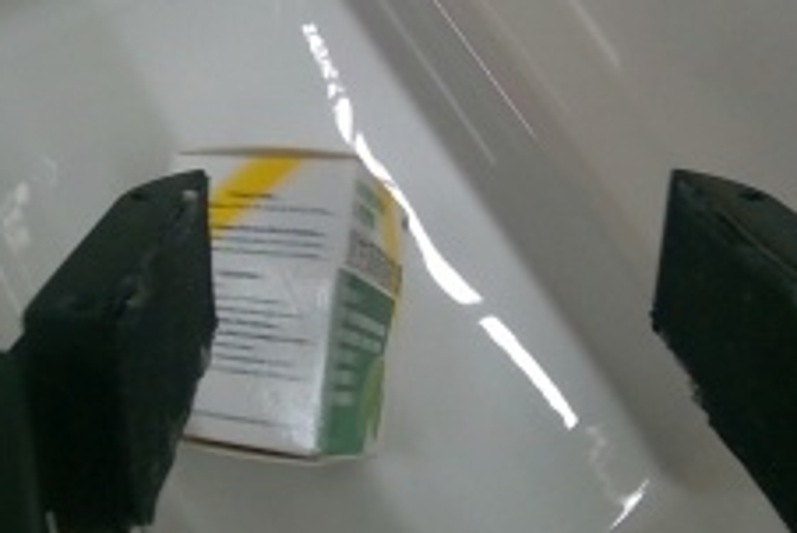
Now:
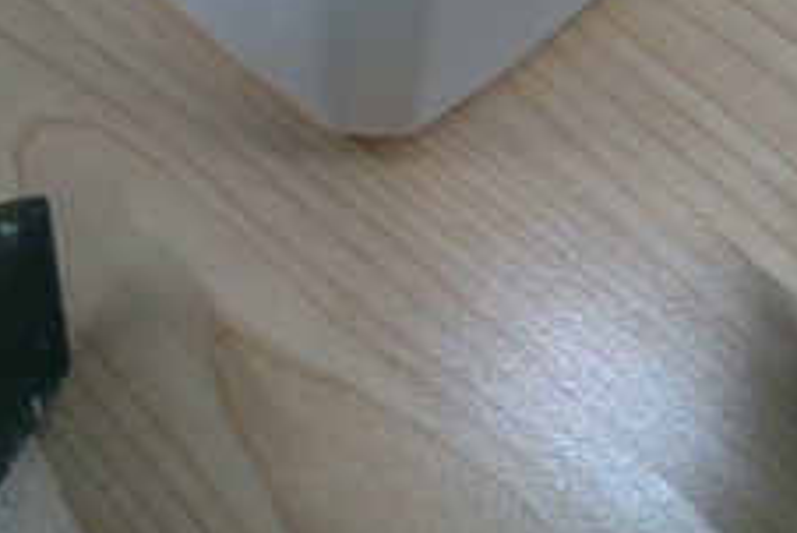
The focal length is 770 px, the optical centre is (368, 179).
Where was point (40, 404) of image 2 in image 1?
on the gripper
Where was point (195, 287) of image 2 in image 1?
out of view
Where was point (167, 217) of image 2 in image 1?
out of view
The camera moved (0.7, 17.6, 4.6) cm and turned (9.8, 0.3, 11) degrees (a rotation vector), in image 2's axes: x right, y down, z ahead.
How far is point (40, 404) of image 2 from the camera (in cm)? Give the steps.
Match in image 1: it moves with the camera, so can't triangulate
Estimated depth ~ 8.0 cm
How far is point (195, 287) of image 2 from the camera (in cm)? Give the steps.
Match in image 1: out of view, so can't triangulate
Estimated depth ~ 10.2 cm
